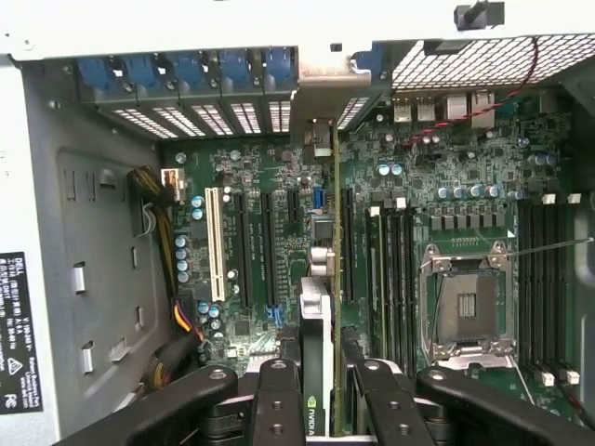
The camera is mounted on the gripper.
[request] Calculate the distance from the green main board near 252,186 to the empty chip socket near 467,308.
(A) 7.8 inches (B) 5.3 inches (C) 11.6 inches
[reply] (A)
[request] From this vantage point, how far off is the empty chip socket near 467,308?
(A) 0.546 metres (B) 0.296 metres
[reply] (B)
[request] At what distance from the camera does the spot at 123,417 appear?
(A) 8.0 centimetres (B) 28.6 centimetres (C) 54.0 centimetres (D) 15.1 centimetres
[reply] (A)
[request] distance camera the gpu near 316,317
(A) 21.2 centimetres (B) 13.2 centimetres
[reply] (B)
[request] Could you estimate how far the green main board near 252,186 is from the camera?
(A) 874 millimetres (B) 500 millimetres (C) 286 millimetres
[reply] (C)
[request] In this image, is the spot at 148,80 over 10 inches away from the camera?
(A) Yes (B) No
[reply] (B)
